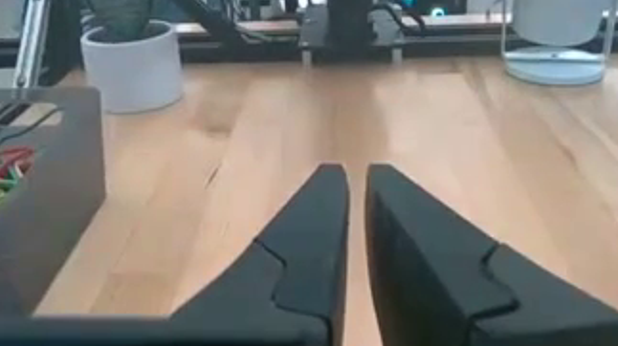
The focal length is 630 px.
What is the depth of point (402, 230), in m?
0.085
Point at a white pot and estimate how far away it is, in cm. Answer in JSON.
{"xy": [134, 75], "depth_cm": 61.1}
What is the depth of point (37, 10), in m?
0.714
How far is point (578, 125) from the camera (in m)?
0.558
